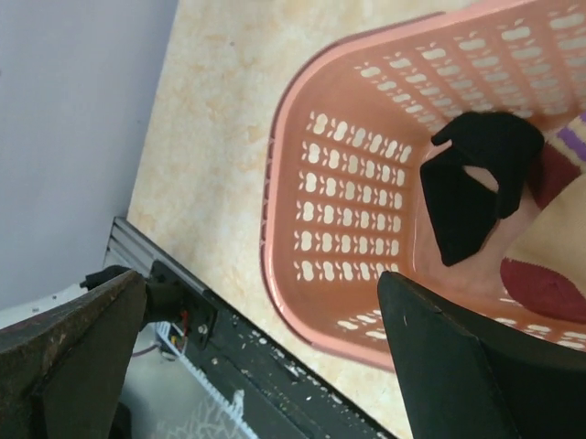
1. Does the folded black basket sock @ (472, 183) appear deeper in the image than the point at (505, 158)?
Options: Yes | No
Yes
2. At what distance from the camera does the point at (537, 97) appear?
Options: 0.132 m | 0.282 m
0.282 m
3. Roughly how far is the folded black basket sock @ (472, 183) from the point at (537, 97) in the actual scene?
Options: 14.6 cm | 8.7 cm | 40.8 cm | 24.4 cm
8.7 cm
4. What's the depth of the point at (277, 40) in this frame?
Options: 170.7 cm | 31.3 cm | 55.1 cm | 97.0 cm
55.1 cm
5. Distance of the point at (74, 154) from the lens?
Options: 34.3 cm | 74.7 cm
74.7 cm
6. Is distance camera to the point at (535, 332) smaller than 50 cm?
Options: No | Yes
Yes
